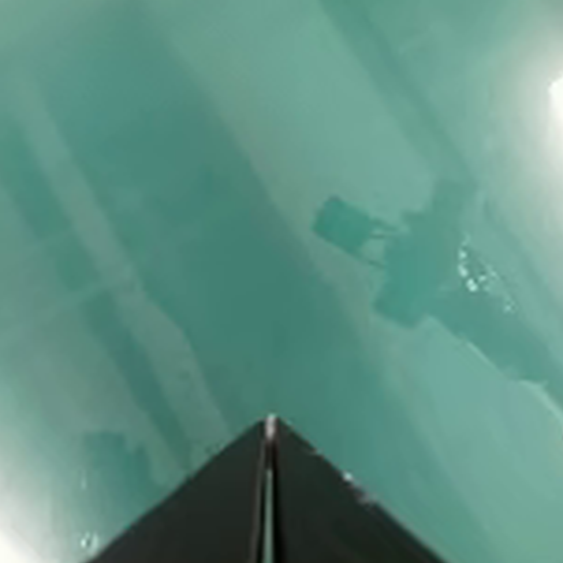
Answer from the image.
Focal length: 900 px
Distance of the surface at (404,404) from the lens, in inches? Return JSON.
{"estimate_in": 18.8}
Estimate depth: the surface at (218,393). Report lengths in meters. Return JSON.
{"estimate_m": 0.463}
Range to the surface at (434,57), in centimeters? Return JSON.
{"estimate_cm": 53.1}
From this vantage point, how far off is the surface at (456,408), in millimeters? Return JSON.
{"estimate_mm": 482}
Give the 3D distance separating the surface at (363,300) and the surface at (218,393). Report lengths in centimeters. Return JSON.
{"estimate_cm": 9.4}
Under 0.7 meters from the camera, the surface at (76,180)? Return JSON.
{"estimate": true}
